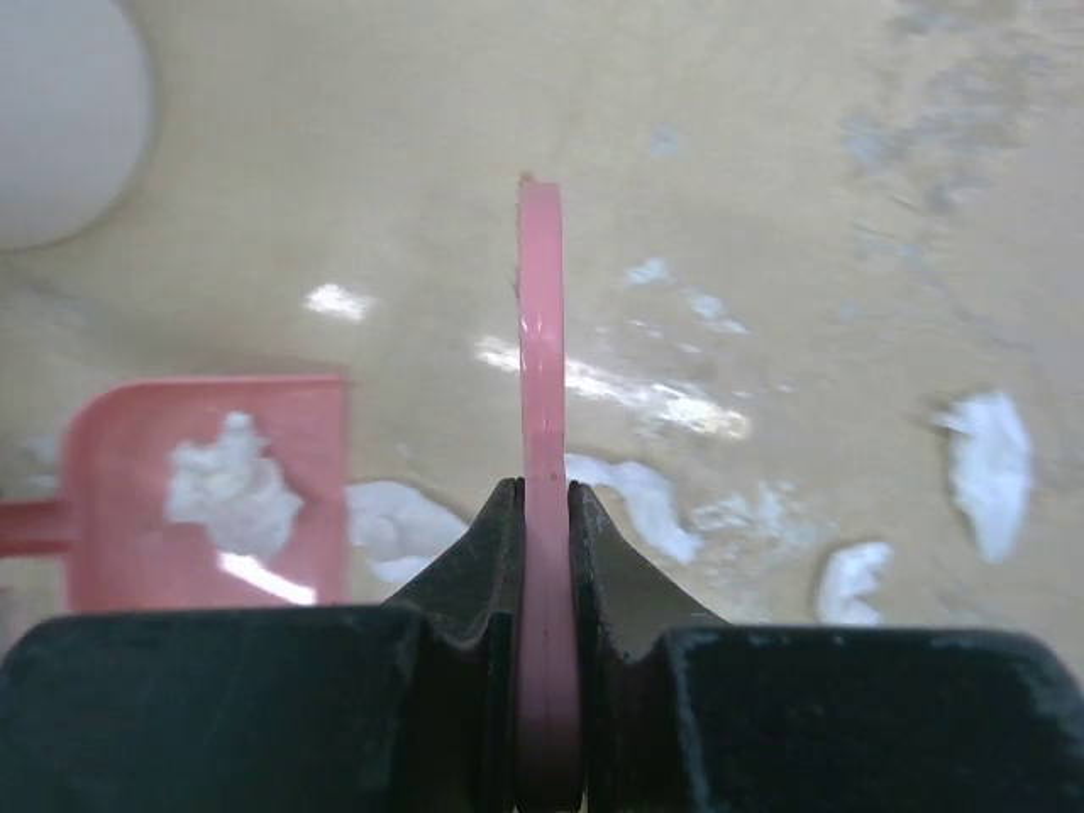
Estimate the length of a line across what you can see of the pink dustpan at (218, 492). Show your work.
True size ≈ 15.0 cm
Opposite edges: (58, 497), (342, 489)
Size in the image = sqrt((342 - 58)^2 + (497 - 489)^2) = 284 px
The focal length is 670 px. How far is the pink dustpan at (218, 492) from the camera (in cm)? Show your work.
Distance from the camera = focal length * true size / size in the image = 670 * 15.0 / 284 = 35.4 cm
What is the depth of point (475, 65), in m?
0.35
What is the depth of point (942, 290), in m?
0.36
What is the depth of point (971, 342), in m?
0.36
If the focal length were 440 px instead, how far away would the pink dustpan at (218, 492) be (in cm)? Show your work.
Distance from the camera = focal length * true size / size in the image = 440 * 15.0 / 284 = 23.2 cm
